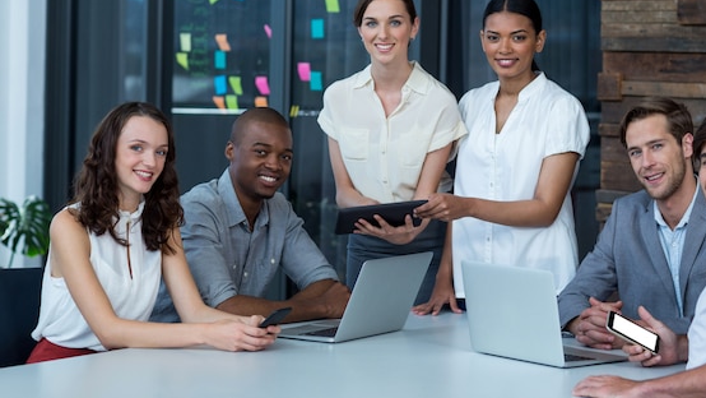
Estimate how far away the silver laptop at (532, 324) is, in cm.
292.8
